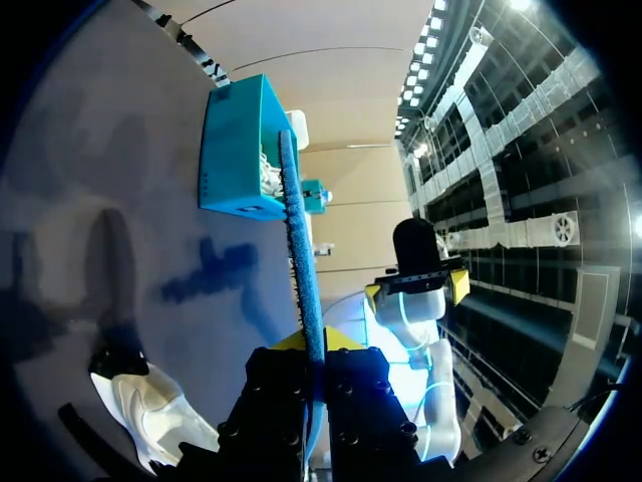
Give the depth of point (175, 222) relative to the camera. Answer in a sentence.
The depth is 0.298 m.
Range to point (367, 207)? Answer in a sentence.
The camera is 2.389 m from point (367, 207).
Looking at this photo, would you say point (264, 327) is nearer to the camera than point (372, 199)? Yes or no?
Yes
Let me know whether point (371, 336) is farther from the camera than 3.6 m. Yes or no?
No
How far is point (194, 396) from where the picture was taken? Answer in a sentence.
Its depth is about 0.261 m.
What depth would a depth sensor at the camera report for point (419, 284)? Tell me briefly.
Around 0.281 m.
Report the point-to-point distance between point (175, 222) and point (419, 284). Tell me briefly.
Roughly 0.402 m in a straight line.
